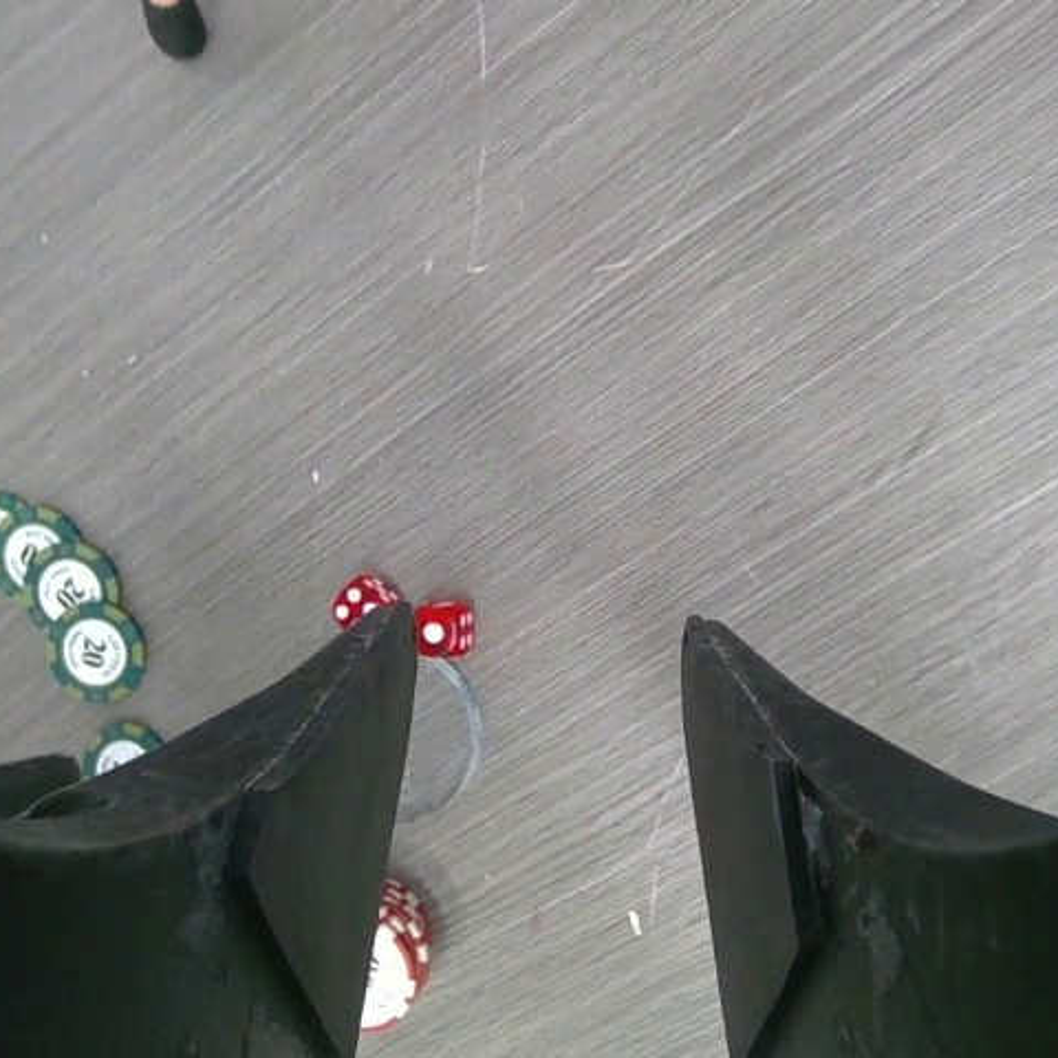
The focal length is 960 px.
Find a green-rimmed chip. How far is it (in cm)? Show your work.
Position in the image: (98, 644)
Edge pixels: (98, 602), (98, 702)
Size in pixels = 702 - 602 = 100 px
True size ≈ 3.9 cm
Depth = focal length * true size / size in pixels = 960 * 3.9 / 100 = 37.4 cm
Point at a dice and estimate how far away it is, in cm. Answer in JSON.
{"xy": [441, 618], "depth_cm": 32.4}
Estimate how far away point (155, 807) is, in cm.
7.4
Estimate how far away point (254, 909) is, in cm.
7.3
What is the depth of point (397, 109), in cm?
34.3
